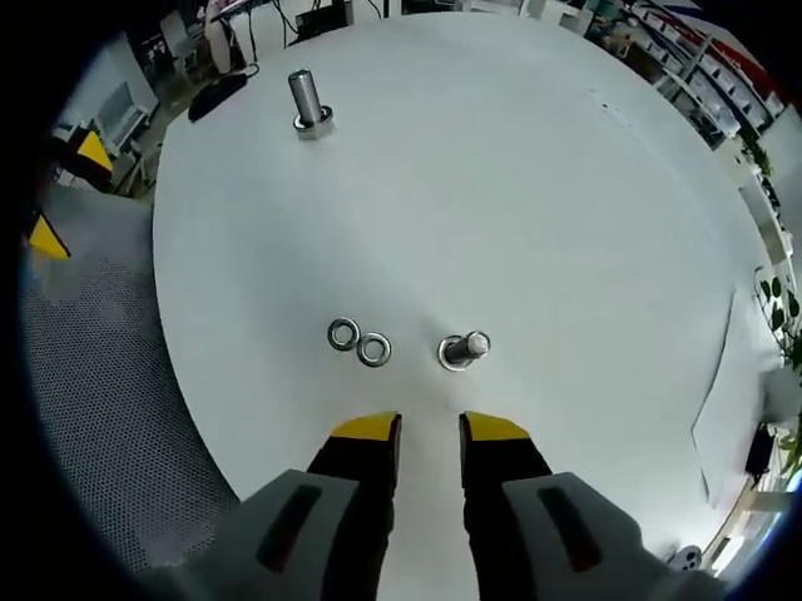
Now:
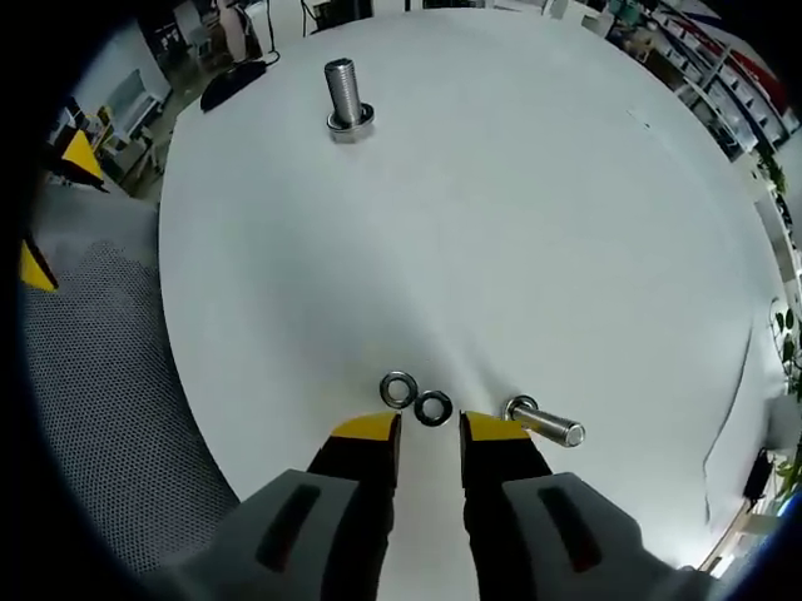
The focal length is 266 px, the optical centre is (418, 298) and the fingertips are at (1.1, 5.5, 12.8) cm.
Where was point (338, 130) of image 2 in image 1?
[303, 130]
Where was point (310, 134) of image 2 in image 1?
[279, 135]
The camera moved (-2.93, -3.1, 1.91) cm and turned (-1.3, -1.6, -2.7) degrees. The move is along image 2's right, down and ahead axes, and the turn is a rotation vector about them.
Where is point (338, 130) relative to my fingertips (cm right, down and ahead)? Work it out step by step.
Match in image 1: (303, 130)
Lens distortion: too large to triangulate
Estimated depth ≈ 16.1 cm
Right of the camera ≈ -5.9 cm
Down from the camera ≈ -12.4 cm
From the fingertips = (right, down, depth) − fingertips = (-5.9, -12.4, 16.1) − (1.1, 5.5, 12.8) = (-7.0, -17.9, 3.3) cm
If I closed now, would that point be between the fingertips? no
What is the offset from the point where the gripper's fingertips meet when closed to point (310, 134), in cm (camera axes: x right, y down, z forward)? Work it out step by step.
Match in image 1: (279, 135)
Lens distortion: too large to triangulate
Estimated depth ≈ 18.0 cm
Right of the camera ≈ -9.2 cm
Down from the camera ≈ -14.0 cm
From the fingertips = (right, down, depth) − fingertips = (-9.2, -14.0, 18.0) − (1.1, 5.5, 12.8) = (-10.3, -19.5, 5.2) cm
If I closed now, would that point be between the fingertips? no
